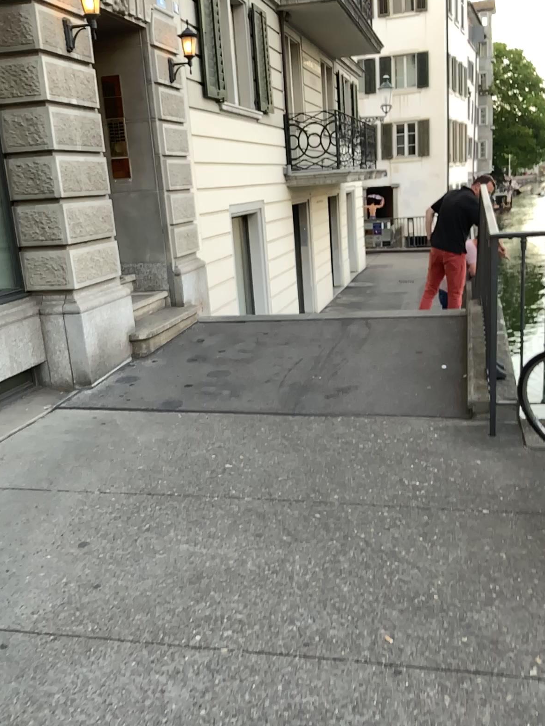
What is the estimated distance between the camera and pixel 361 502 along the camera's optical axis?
3.39 m

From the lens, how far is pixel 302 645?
237 cm

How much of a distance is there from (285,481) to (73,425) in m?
1.71

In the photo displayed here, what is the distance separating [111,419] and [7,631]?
2.32 metres

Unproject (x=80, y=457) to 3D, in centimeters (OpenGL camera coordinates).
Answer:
(-107, -53, -417)

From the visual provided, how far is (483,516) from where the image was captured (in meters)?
3.18

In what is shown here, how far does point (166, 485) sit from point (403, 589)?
1.46 m

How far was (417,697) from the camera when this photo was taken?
209 cm

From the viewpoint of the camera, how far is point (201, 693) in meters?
2.17

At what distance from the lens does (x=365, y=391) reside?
16.2 feet

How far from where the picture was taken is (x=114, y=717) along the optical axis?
6.86ft

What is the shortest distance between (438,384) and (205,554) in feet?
8.15

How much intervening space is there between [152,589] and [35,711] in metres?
0.66

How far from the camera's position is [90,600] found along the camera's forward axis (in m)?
2.69

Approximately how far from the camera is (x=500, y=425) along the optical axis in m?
4.34

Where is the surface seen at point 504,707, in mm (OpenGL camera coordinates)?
(646, -961, -2028)

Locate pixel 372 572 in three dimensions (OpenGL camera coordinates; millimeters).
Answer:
(376, -790, -2781)
